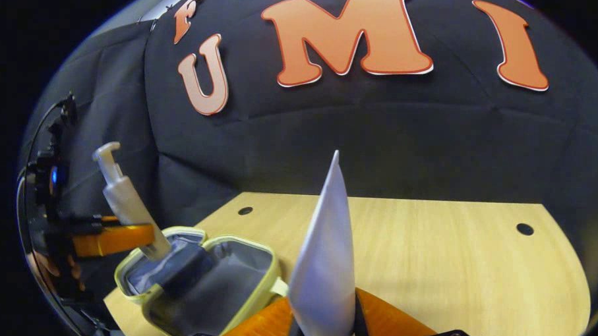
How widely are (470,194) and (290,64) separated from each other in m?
0.581

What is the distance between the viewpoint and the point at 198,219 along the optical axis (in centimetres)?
83.1

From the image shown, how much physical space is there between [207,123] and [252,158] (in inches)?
8.49

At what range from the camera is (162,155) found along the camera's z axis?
772 millimetres

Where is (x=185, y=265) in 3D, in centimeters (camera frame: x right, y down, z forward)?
(-24.1, 20.9, 34.3)

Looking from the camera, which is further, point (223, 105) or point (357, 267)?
point (223, 105)

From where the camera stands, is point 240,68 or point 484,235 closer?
point 484,235

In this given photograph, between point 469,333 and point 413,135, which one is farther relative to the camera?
point 413,135

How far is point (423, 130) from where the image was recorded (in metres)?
0.398

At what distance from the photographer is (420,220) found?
1.412 feet

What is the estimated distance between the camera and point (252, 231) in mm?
536

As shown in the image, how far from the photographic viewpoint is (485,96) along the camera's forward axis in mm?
283

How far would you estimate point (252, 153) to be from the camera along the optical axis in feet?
2.144

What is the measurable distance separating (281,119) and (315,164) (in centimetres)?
16.6

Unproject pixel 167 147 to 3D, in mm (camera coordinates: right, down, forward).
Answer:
(-584, -125, 807)

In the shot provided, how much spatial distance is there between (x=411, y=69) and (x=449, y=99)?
4.10 inches

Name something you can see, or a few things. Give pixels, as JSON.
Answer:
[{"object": "soft white squeeze tube", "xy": [326, 265]}]

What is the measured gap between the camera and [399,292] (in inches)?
10.27
